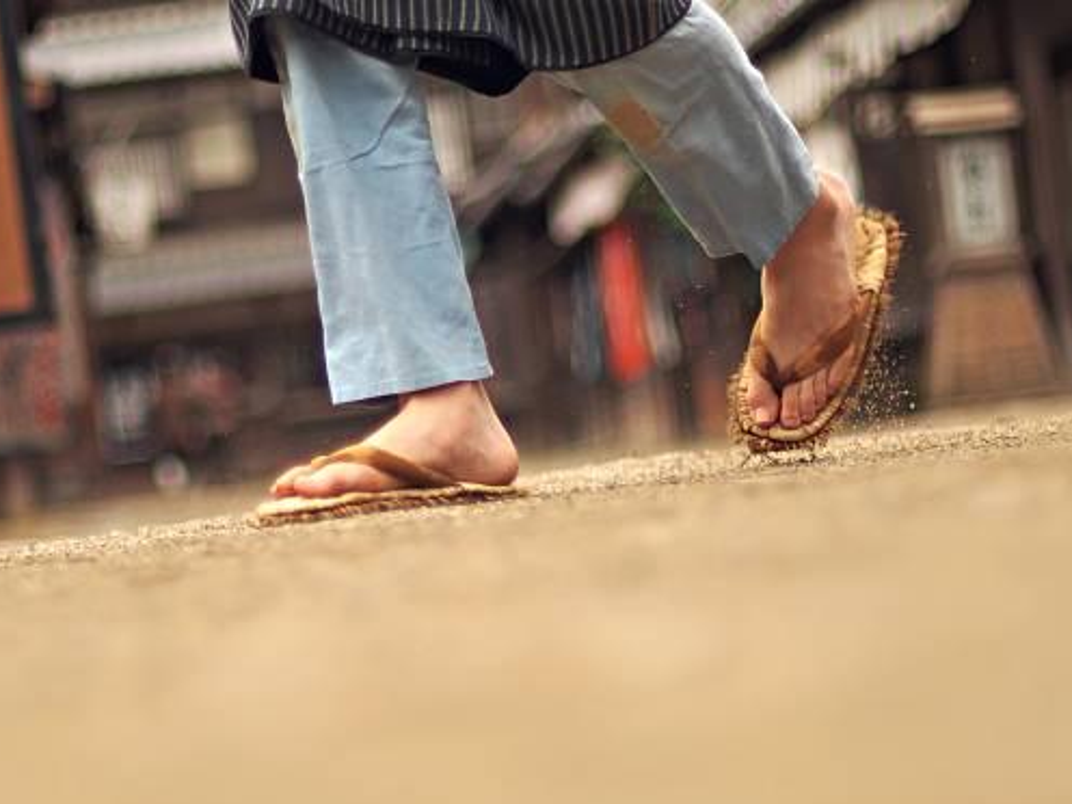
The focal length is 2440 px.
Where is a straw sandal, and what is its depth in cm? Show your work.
Pixel: (379, 502)
Edge pixels: (256, 508), (517, 489)
Size in pixels = sqrt((517 - 256)^2 + (508 - 489)^2) = 262 px
True size: about 25.0 cm
Depth = focal length * true size / size in pixels = 2440 * 25.0 / 262 = 232.8 cm
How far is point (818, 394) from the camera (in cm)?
248.0
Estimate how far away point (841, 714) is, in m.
1.254
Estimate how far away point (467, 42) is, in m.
2.427
